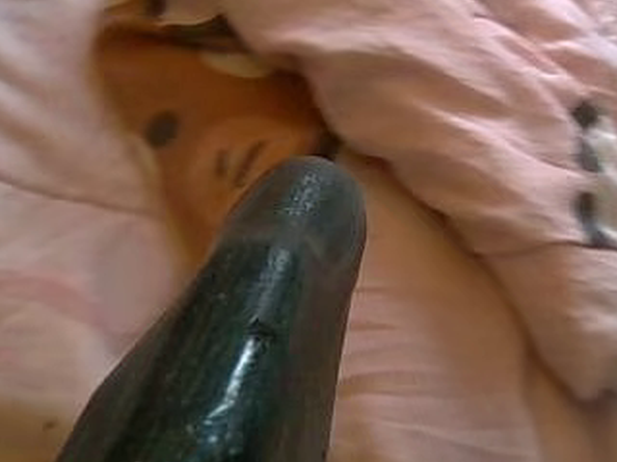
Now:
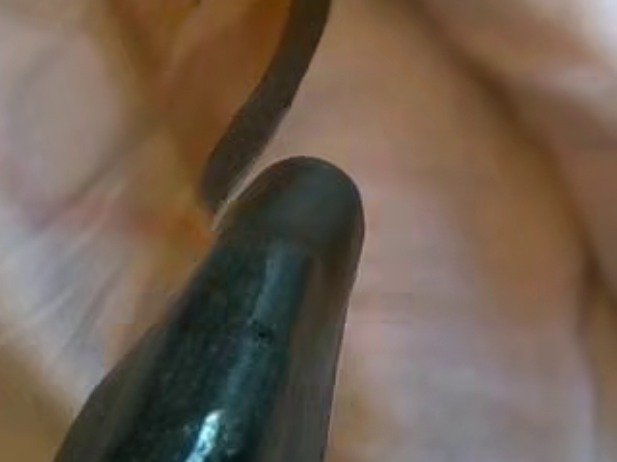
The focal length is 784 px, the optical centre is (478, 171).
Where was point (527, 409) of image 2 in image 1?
[491, 447]
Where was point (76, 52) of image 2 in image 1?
[142, 229]
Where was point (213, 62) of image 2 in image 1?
hidden
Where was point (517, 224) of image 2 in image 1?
[473, 317]
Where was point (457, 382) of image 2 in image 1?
[440, 431]
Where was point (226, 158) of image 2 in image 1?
hidden
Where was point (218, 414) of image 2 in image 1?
on the gripper
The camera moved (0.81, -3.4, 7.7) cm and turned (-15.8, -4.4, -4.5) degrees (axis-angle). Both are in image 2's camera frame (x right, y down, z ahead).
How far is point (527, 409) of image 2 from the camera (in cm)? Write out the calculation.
Same point in image 1: (491, 447)
Lens distortion: small
With the camera's turn undone = (491, 447) rotated by (15.8, 4.4, 4.5) degrees = (537, 223)
Shift in y = 223 - 409 = -186 px
Pixels from centre = 223 - 171 = 52 px
Depth = (focal length * move down - pixels from centre * move ahead) / shift = (784 * (-3.4) - 52 * 7.7) / (-186) = (-2665.6 - 400.4) / (-186) = -3066 / (-186) = 16.5 cm
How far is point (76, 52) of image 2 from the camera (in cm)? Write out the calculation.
Same point in image 1: (142, 229)
Lens distortion: small
With the camera's turn undone = (142, 229) rotated by (15.8, 4.4, 4.5) degrees = (210, -12)
Shift in x = 210 - 76 = 134 px
Pixels from centre = 210 - 478 = -268 px
Depth = (focal length * move right - pixels from centre * move ahead) / shift = (784 * 0.81 - (-268) * 7.7) / 134 = (635.04 - (-2063.6)) / 134 = 2698.64 / 134 = 20.1 cm
